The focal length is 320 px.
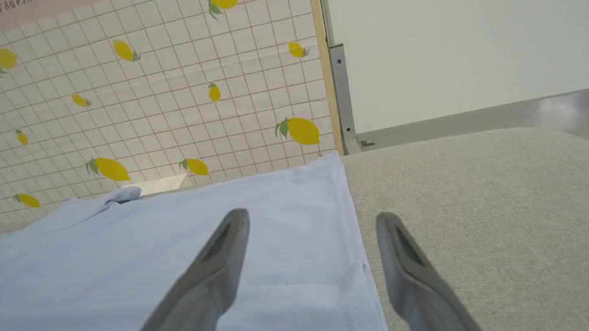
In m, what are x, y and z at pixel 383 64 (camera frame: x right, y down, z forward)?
(0.272, -0.306, 1.000)

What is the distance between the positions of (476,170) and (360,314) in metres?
0.21

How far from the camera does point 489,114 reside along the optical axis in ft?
3.54

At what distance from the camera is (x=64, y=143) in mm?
945

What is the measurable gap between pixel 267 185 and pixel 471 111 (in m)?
0.94

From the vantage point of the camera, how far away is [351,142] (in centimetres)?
106.4

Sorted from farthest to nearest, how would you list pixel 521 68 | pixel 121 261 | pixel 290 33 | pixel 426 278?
pixel 521 68 > pixel 290 33 > pixel 121 261 > pixel 426 278

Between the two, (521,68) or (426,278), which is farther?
(521,68)

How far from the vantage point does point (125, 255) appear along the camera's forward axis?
1.062 ft

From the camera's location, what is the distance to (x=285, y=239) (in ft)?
0.95

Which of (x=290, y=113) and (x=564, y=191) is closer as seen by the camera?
(x=564, y=191)

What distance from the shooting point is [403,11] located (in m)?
0.93

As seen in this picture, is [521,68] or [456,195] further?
[521,68]

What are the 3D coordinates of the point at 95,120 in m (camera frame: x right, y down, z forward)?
(-0.548, -0.123, 0.909)

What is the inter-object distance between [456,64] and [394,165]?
0.79 m

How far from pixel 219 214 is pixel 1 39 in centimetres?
86.0

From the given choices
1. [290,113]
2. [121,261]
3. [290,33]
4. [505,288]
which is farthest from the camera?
[290,113]

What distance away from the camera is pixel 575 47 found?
0.96 metres

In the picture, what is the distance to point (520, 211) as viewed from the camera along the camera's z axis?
26.5 cm

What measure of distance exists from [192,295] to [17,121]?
1135mm

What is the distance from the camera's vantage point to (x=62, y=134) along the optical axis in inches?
36.63

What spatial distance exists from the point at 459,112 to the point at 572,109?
16.03 inches

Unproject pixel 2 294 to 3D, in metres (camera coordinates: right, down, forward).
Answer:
(-0.291, 0.128, 0.310)
